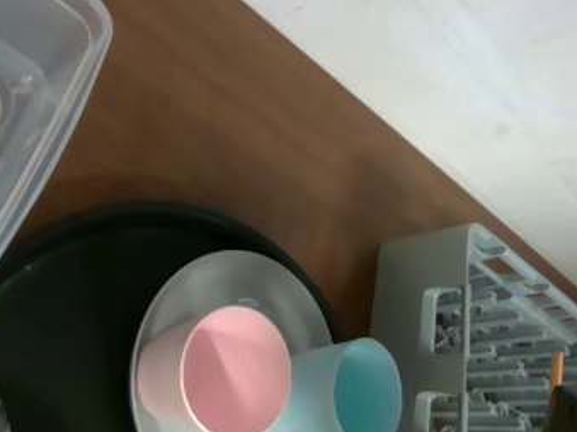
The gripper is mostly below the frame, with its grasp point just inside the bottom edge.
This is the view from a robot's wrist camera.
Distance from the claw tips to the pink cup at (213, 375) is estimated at 24.7 cm.
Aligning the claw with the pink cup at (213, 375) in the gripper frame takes 3.9 cm to the left and 15.5 cm down.
